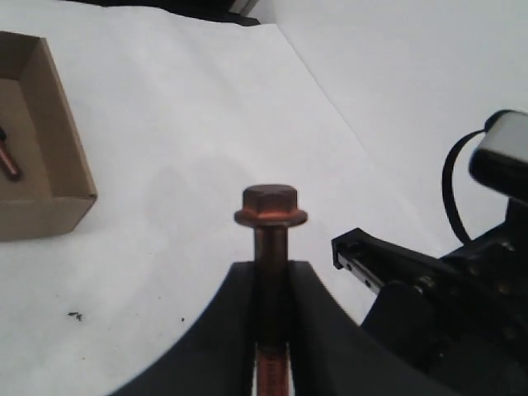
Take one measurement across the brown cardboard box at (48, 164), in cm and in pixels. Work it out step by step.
Real size ≈ 14.3 cm
Edge pixels: (48, 47), (48, 236)
Apparent size = 236 − 47 = 189 px
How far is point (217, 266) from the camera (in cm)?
36.5
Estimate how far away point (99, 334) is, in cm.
27.0
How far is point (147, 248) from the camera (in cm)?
32.9
